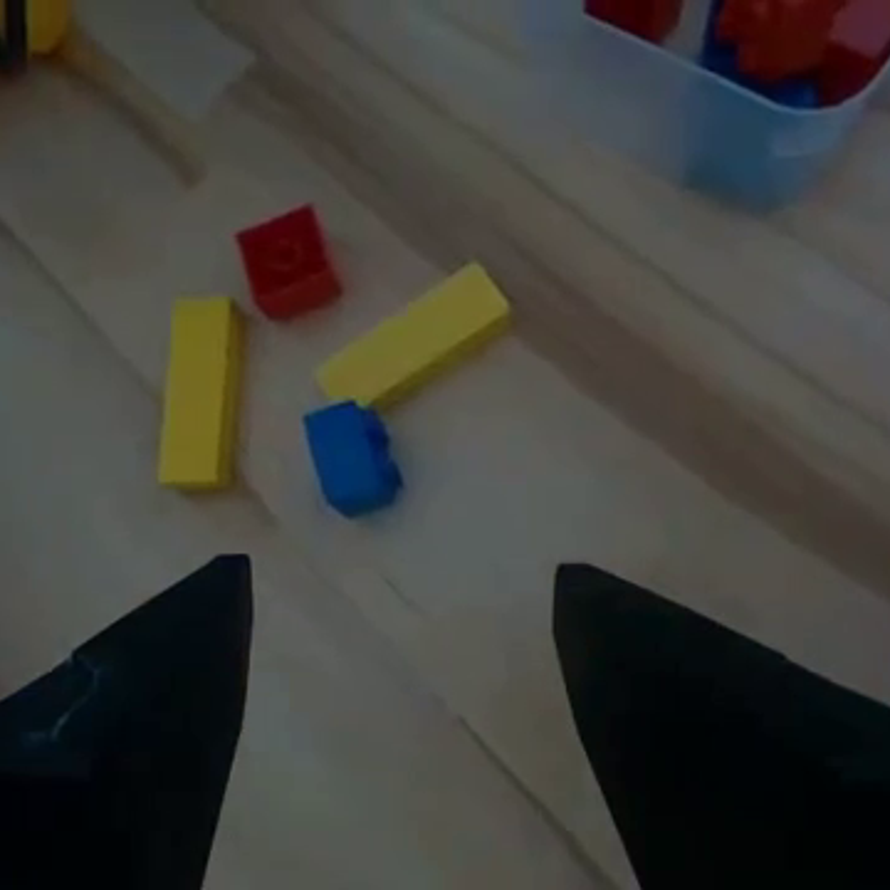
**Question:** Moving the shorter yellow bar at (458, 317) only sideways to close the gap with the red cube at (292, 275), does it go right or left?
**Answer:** Left.

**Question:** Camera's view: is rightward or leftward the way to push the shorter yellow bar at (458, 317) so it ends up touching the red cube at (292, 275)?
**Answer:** Leftward.

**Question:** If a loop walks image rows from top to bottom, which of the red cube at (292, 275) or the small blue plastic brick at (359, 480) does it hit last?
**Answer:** The small blue plastic brick.

